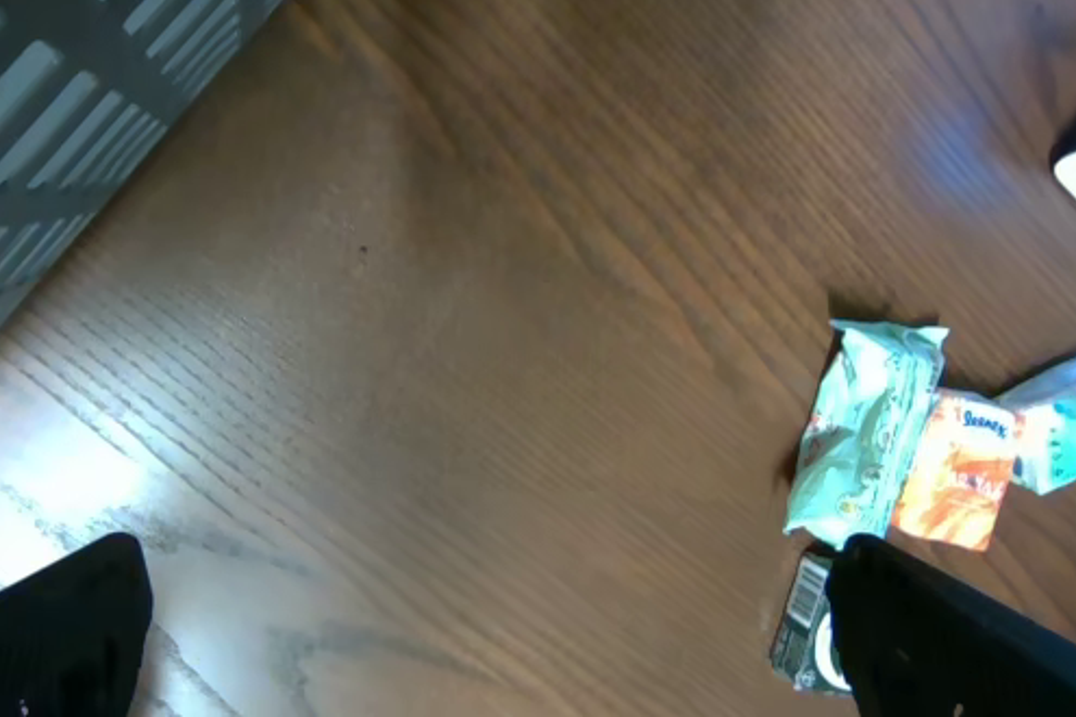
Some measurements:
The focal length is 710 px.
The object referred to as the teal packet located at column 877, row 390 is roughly 11 cm long.
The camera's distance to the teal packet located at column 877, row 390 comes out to 33 cm.
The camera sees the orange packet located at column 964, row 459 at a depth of 35 cm.
